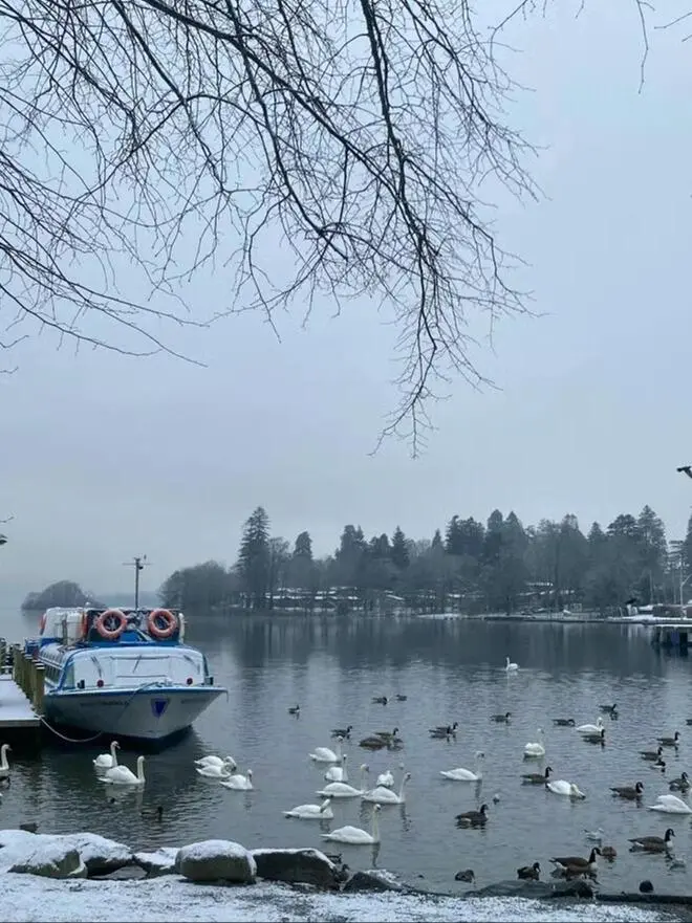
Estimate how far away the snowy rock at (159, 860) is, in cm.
894.5
